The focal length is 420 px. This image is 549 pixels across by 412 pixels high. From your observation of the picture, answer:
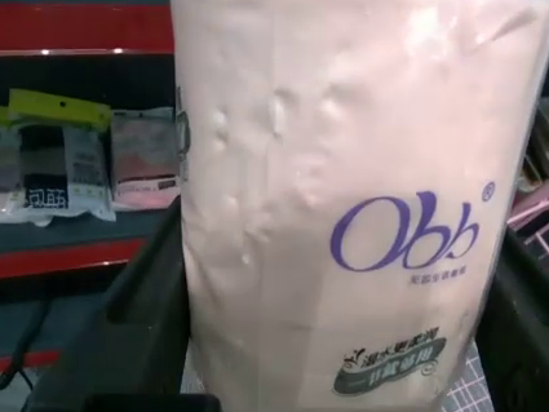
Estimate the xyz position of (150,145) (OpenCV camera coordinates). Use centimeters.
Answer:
(-21.9, -10.7, 75.6)

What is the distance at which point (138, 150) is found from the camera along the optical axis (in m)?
0.75

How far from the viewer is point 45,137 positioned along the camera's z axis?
705 mm

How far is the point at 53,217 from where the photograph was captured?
27.22 inches

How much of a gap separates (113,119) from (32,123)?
128 millimetres

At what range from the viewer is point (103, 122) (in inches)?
30.31

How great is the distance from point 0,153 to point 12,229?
136 millimetres

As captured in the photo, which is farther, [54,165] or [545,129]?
[545,129]

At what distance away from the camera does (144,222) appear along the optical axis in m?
0.71

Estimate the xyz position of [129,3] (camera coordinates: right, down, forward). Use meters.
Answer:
(-0.123, -0.172, 0.364)

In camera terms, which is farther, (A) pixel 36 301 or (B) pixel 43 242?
(A) pixel 36 301

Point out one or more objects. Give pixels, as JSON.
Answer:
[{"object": "pack", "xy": [357, 202]}]

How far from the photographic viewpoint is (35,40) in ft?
1.18

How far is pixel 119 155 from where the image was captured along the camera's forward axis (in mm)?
738

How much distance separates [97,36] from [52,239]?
41.7cm

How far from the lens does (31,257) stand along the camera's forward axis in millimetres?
675

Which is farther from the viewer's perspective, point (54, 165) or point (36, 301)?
point (36, 301)

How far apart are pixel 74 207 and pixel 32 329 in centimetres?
47.5
